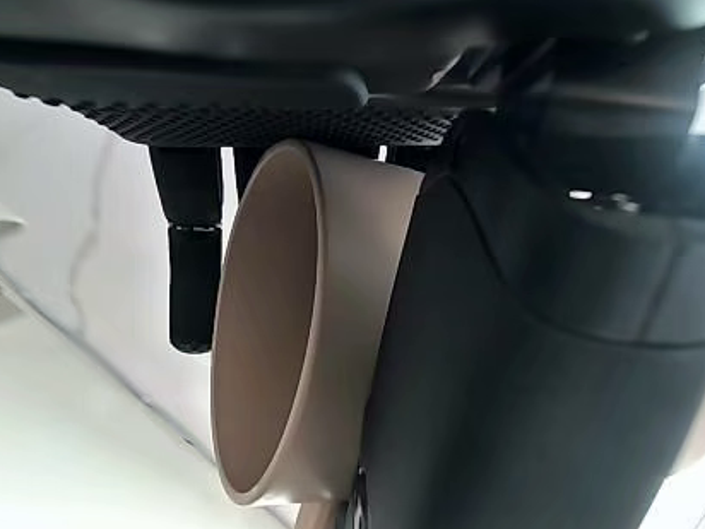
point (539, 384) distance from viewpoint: 6.2 centimeters
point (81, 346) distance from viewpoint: 68.8 centimeters
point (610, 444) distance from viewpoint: 6.4 centimeters
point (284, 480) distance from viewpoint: 9.3 centimeters
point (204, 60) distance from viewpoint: 5.4 centimeters
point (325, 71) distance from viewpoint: 5.6 centimeters
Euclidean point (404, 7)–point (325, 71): 1.2 centimeters
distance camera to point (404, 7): 4.8 centimeters
